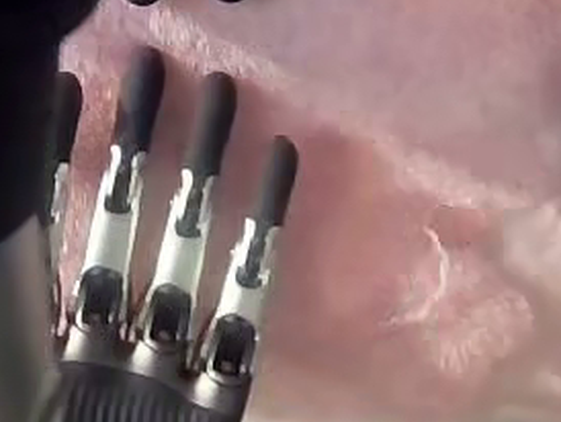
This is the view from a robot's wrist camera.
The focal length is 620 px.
the surface at (170, 119)–the surface at (459, 5) distance - 9.8 cm
viewer distance to the surface at (15, 375) - 6.7 cm
the surface at (443, 296) behind the surface at (170, 119) (depth) - 6.7 cm
the surface at (355, 74) z distance from camera - 21.5 cm
the surface at (459, 5) camera distance - 19.9 cm
